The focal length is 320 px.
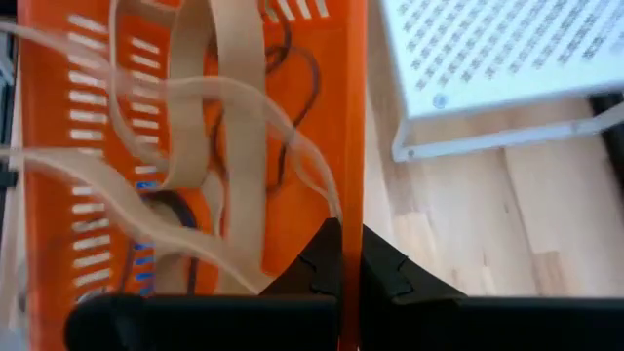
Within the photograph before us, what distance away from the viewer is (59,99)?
0.129 m

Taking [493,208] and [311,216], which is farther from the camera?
[493,208]

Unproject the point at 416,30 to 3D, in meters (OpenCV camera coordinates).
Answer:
(0.078, -0.111, 0.238)

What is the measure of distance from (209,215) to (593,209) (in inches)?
14.68

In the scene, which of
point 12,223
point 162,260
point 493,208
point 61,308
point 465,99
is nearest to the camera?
point 61,308

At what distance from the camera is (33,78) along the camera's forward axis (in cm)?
12.0

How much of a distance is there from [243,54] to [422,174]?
10.52 inches

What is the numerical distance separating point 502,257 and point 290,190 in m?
0.275

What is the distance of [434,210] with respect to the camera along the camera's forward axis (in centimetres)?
34.1

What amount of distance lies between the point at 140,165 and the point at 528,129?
374 mm

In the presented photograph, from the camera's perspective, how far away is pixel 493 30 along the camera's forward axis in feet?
0.752

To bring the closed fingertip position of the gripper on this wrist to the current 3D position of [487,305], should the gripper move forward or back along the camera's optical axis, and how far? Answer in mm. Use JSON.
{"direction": "back", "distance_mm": 75}

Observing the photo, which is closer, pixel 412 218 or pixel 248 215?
pixel 248 215

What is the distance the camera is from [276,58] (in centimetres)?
16.2

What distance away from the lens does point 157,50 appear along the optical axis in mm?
164

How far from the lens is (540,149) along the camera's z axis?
33.7 centimetres

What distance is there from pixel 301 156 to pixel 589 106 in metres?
0.362

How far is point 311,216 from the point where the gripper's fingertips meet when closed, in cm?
4.3

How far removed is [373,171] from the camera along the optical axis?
360 millimetres

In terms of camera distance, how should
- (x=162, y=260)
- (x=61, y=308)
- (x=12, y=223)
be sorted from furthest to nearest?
(x=12, y=223) > (x=162, y=260) > (x=61, y=308)

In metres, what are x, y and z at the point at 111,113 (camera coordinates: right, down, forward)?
(-0.095, -0.030, 0.148)

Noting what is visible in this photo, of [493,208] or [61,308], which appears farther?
[493,208]

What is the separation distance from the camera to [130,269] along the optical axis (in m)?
0.148

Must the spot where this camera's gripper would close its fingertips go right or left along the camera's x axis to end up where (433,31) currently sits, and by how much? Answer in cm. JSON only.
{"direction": "right", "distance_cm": 7.9}

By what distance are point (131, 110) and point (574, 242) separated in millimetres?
400

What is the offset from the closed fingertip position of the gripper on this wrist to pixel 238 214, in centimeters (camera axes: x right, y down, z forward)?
(-4.4, -0.2, 3.4)

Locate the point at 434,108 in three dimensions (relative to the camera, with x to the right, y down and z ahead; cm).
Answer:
(8.6, -4.9, 22.4)
